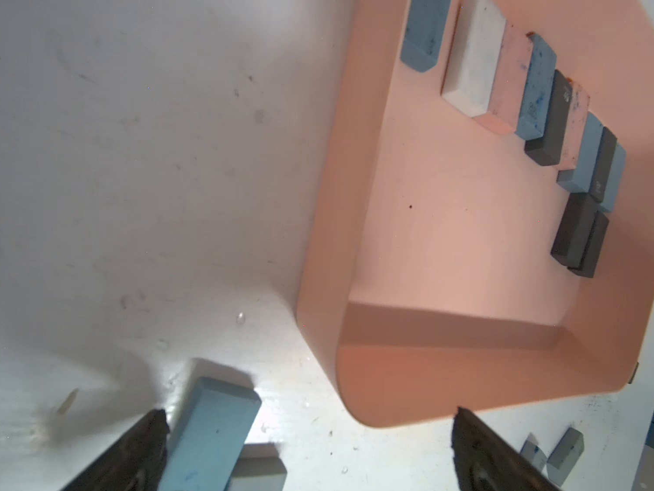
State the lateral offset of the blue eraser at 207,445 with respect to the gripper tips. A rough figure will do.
4 cm to the left
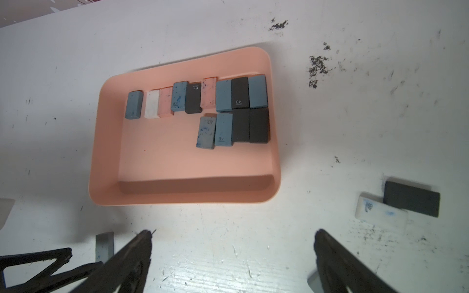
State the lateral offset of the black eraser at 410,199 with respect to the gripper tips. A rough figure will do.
19 cm to the right
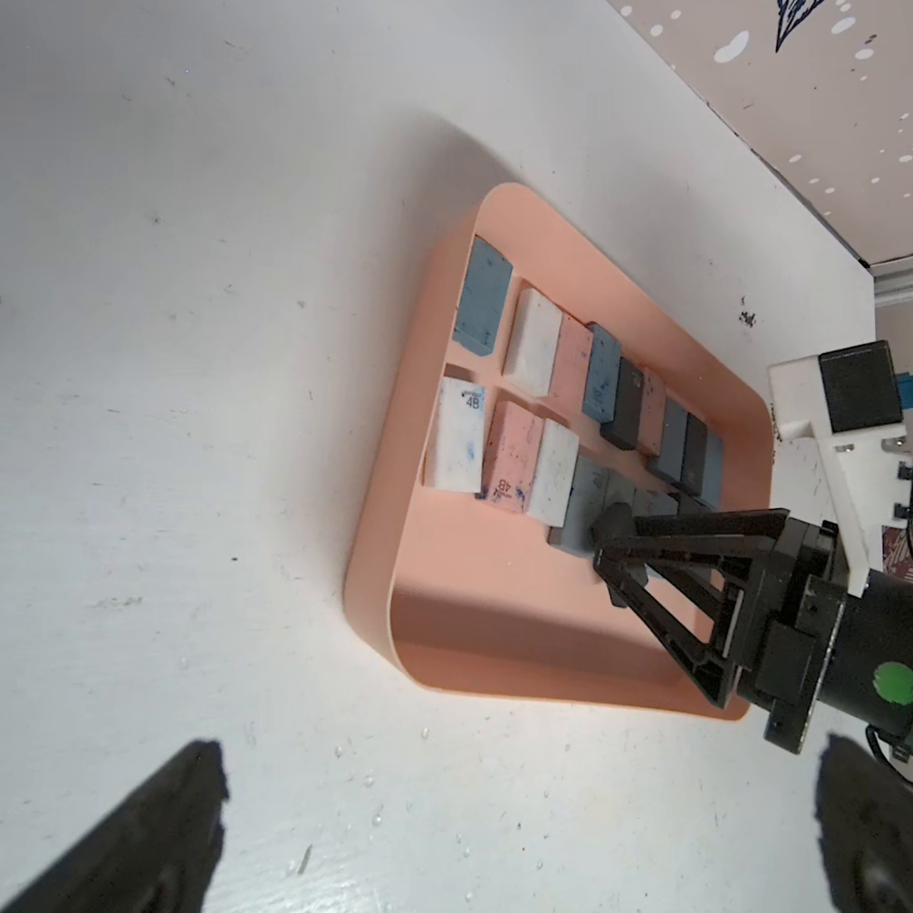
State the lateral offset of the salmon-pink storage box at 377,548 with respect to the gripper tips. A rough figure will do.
5 cm to the left
